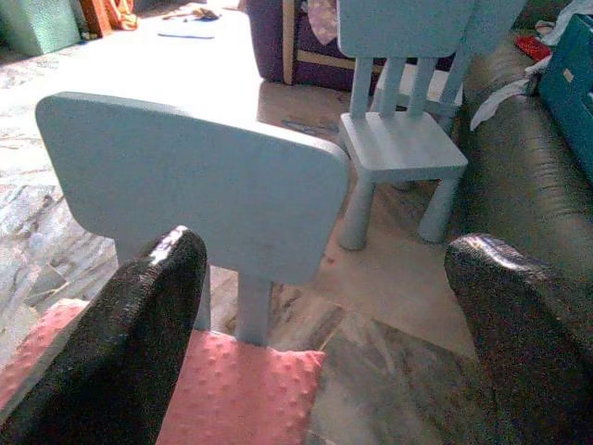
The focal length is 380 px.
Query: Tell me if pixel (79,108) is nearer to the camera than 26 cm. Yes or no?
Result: no
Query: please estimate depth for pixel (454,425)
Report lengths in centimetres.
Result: 82.0 cm
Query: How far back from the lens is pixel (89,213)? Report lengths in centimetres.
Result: 48.8 cm
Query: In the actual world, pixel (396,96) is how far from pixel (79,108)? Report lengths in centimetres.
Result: 92.3 cm
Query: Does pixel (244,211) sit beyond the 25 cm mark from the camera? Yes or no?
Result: yes
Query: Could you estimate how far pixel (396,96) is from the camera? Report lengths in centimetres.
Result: 112.9 cm
